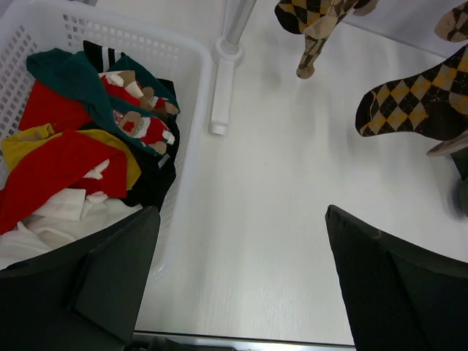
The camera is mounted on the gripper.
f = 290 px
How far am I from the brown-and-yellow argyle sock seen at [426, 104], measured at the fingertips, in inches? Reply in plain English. Straight-line range from the fingertips to the brown-and-yellow argyle sock seen at [426, 104]: 12.6 in.
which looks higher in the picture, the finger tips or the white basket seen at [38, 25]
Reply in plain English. The white basket seen at [38, 25] is higher in the picture.
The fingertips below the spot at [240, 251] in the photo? No.
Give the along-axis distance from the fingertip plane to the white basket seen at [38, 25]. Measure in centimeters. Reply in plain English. Only counting the approach direction, the white basket seen at [38, 25] is forward of the fingertip plane by 32.5 cm.
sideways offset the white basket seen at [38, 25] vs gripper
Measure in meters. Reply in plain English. Taken left-right from the claw, the white basket seen at [38, 25] is located 0.279 m left.
